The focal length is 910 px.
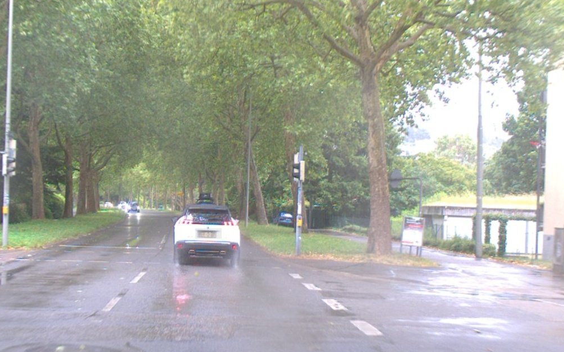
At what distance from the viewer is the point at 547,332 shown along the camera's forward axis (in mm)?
12909

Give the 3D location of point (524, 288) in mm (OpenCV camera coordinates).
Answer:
(5734, 2550, 21686)

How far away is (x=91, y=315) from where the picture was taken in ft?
40.0

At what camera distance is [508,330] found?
42.0ft

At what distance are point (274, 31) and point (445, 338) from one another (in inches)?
1139

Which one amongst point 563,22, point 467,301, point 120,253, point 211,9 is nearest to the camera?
point 467,301

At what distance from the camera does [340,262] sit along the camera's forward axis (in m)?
26.7

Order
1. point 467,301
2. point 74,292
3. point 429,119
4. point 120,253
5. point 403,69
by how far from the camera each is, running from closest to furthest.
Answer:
point 74,292, point 467,301, point 120,253, point 403,69, point 429,119

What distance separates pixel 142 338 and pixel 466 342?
12.9ft

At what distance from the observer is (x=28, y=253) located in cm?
2674

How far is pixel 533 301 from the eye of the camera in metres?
18.0

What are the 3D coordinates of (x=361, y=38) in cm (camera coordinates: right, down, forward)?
(247, -409, 2862)

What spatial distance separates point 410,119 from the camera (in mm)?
34986

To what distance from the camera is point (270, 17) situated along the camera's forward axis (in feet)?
111

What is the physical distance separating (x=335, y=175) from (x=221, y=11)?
145ft

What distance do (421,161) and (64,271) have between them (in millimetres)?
57272

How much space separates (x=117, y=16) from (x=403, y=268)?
18.3m

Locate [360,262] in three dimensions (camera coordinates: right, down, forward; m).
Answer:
(2.34, 2.44, 27.03)

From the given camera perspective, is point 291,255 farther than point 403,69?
No

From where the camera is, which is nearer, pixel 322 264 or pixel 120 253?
pixel 322 264

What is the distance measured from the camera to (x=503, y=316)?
1451 cm

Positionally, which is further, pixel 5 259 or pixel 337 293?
pixel 5 259

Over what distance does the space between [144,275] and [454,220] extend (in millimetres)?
42194
